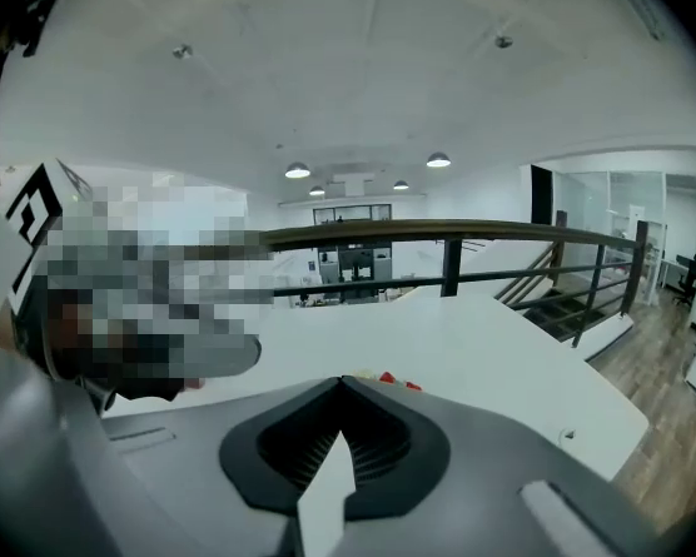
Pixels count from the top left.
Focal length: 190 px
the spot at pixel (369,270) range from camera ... 775.5 centimetres
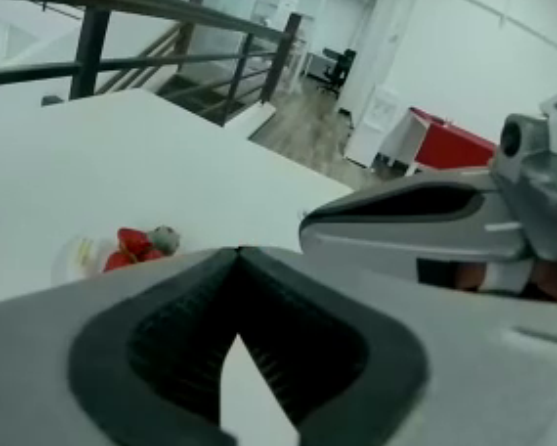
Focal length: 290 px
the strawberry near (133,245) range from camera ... 28.7 centimetres
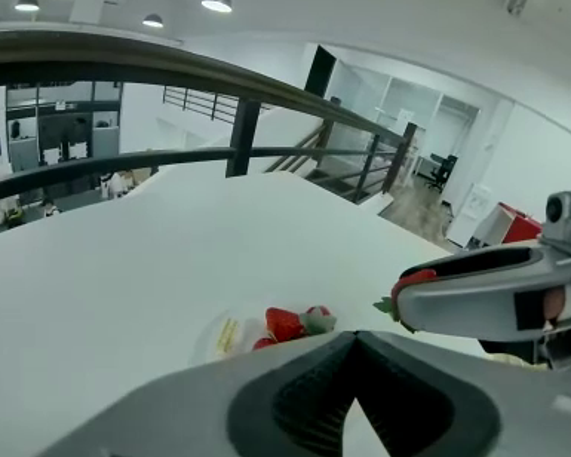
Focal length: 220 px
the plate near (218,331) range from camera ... 21.4 centimetres
